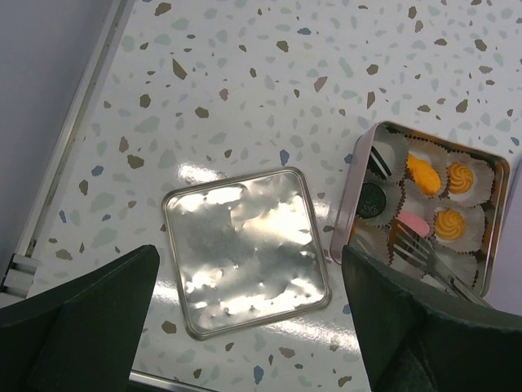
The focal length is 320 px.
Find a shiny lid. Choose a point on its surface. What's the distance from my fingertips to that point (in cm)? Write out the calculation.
Where the fingertips would meet: pixel (248, 251), depth ≈ 14.8 cm
Shiny lid: pixel (245, 249), depth ≈ 40.2 cm
Forward = object depth - fingertip depth = 40.2 - 14.8 = 25.4 cm
Right of the fingertips ≈ -1.8 cm
Down from the fingertips ≈ 3.9 cm
Distance = √(forward² + right² + down²) = √(25.4² + (-1.8)² + 3.9²) = 25.8 cm
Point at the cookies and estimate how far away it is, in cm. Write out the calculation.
Position in the image: (423, 173)
Edges: (408, 156), (437, 191)
Size in pixels = √((437 - 408)² + (191 - 156)²) = 45 px
Actual size ≈ 5.8 cm
Depth = focal length · actual size / size in pixels = 320 · 5.8 / 45 = 41.2 cm
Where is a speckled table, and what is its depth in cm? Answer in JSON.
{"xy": [245, 82], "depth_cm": 42.9}
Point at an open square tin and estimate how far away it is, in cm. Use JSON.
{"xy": [347, 212], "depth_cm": 38.8}
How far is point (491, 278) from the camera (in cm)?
37.0
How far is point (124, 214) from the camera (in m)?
0.395
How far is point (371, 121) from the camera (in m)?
0.437
